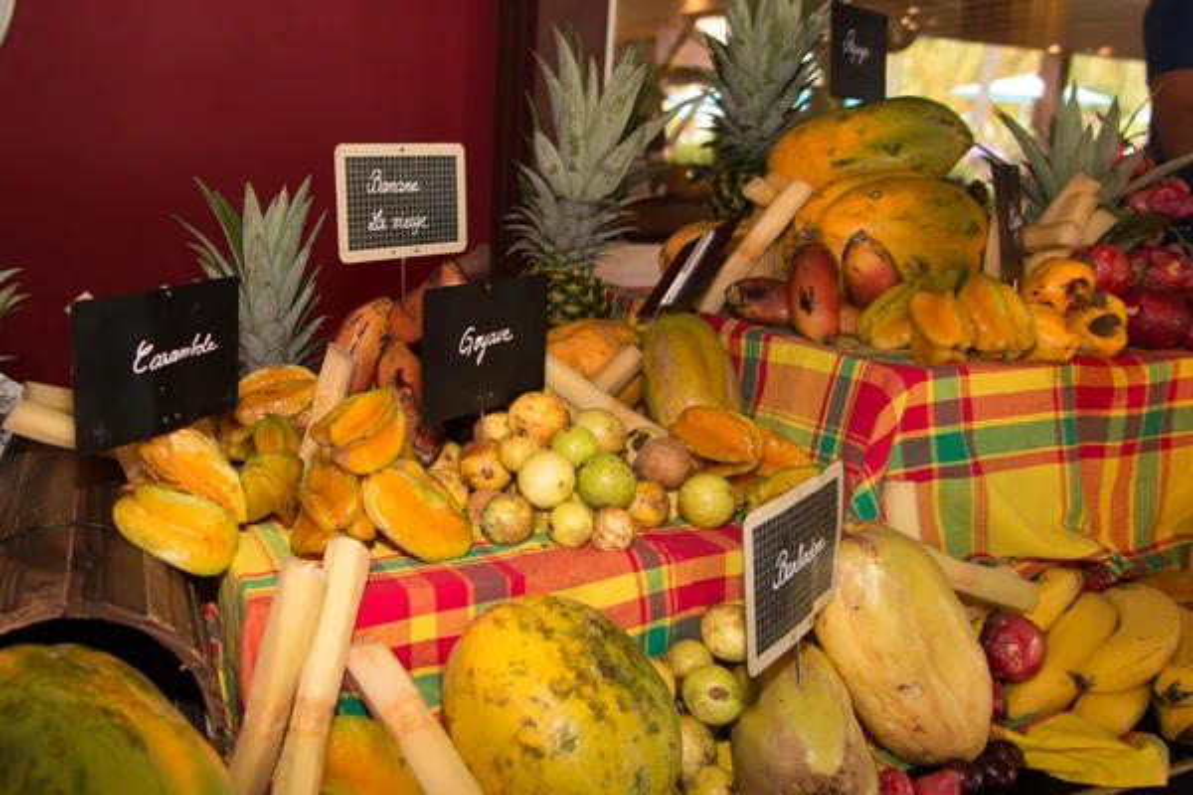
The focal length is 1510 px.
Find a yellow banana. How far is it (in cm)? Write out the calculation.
Pixel: (1064, 658)
Endpoints: (1017, 718), (1106, 599)
Apparent span = sqrt((1106 - 1017)**2 + (718 - 599)**2) = 149 px
Physical span ~ 14.0 cm
Distance from the camera = focal length * physical span / apparent span = 1510 * 14.0 / 149 = 141.9 cm
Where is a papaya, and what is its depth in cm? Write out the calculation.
Pixel: (905, 650)
Endpoints: (857, 533), (951, 758)
Apparent span = sqrt((951 - 857)**2 + (758 - 533)**2) = 244 px
Physical span ~ 20.0 cm
Distance from the camera = focal length * physical span / apparent span = 1510 * 20.0 / 244 = 123.8 cm
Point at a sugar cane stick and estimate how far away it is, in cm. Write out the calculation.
Pixel: (955, 567)
Endpoints: (883, 497), (1030, 611)
Apparent span = sqrt((1030 - 883)**2 + (611 - 497)**2) = 186 px
Physical span ~ 16.9 cm
Distance from the camera = focal length * physical span / apparent span = 1510 * 16.9 / 186 = 137.2 cm
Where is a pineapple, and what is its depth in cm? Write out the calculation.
Pixel: (581, 179)
Endpoints: (555, 324), (629, 50)
Apparent span = sqrt((629 - 555)**2 + (324 - 50)**2) = 284 px
Physical span ~ 32.0 cm
Distance from the camera = focal length * physical span / apparent span = 1510 * 32.0 / 284 = 170.1 cm
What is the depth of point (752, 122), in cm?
185.0
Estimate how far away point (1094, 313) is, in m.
1.511
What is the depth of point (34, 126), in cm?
205.5
